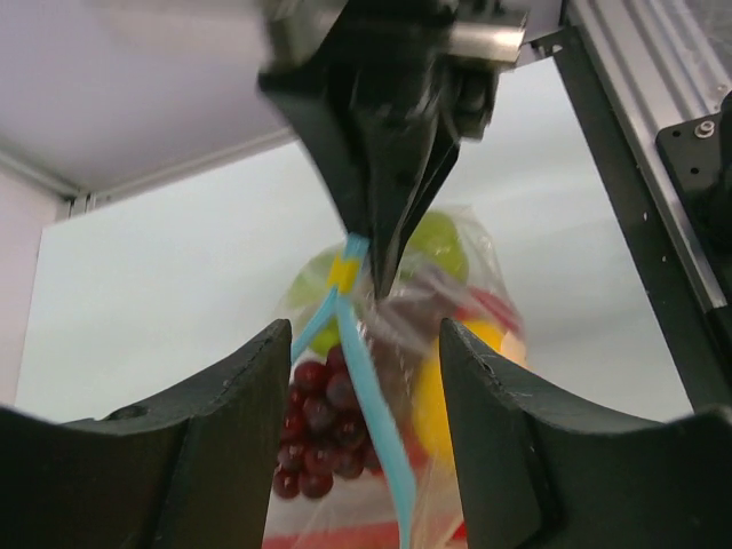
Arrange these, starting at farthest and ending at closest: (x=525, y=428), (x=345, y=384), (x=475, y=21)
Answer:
1. (x=345, y=384)
2. (x=475, y=21)
3. (x=525, y=428)

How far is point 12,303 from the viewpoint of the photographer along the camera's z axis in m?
0.57

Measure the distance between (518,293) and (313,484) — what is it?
0.24m

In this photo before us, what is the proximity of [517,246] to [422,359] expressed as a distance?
0.22 meters

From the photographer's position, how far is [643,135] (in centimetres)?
41.3

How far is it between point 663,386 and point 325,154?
335 mm

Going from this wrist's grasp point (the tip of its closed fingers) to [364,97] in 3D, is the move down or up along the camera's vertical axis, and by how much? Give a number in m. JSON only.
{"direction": "up", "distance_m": 0.068}

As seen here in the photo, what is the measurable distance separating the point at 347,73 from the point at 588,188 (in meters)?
0.36

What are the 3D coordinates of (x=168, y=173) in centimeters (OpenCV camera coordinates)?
(-27.9, -14.5, 61.7)

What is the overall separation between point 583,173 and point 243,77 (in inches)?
15.74

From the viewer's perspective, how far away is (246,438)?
96 mm

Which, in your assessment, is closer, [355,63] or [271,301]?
[355,63]

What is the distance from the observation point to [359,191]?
6.72 inches

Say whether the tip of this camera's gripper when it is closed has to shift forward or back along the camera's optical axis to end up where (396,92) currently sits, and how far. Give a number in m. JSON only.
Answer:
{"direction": "back", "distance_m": 0.029}

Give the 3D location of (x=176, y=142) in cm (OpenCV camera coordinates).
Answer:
(-26.6, -18.7, 61.2)

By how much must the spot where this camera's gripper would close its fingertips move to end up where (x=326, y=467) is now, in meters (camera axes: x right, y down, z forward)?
(-0.024, 0.093, 0.111)

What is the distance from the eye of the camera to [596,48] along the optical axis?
1.502ft

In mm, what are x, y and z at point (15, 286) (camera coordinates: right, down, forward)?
(-464, 11, 579)

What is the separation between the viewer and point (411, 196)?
6.53 inches

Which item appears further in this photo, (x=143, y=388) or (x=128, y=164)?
(x=128, y=164)

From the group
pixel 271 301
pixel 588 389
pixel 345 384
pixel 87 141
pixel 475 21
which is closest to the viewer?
pixel 475 21

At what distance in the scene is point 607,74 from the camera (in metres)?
0.44

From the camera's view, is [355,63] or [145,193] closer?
[355,63]

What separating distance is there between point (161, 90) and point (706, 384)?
63.1 centimetres

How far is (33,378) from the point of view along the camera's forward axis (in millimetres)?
543

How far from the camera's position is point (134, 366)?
50.3 centimetres

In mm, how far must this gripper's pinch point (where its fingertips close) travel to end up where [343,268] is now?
51
